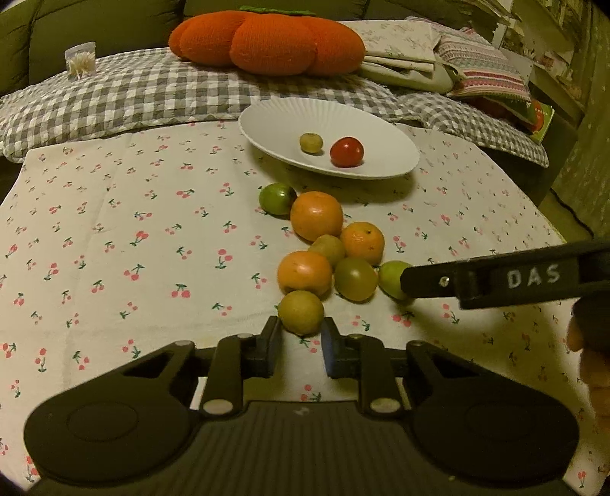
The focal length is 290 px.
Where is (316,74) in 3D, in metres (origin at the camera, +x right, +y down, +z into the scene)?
(0.025, -0.295, 0.394)

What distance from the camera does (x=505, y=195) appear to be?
354 mm

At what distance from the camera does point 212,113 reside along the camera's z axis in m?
0.339

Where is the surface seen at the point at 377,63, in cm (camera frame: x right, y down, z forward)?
(17.7, -44.4, 53.0)

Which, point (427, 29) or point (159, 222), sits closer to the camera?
point (159, 222)

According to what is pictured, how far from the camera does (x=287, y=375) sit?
0.153 meters

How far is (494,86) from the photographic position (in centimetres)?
49.7

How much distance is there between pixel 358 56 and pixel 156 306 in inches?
18.14

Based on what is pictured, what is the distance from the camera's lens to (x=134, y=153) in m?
0.286

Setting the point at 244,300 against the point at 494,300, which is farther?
the point at 244,300

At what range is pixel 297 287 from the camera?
0.173 meters

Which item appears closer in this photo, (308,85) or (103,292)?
(103,292)

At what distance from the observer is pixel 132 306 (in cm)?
16.5

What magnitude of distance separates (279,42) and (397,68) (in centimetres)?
36.4

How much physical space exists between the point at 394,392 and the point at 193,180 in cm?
25.9

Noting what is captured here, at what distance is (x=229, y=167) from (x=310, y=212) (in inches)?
4.69

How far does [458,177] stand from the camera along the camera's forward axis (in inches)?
14.34

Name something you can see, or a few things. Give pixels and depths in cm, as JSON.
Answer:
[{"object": "small yellow-green fruit", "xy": [311, 143], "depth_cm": 30.2}, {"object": "red tomato", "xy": [346, 152], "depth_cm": 29.0}, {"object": "white plate", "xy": [275, 122], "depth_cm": 32.3}, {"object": "green lime-like fruit", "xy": [390, 277], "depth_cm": 19.4}, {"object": "checked blanket", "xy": [133, 91], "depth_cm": 30.3}, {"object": "cherry-print cloth", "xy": [114, 237], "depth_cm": 20.0}]
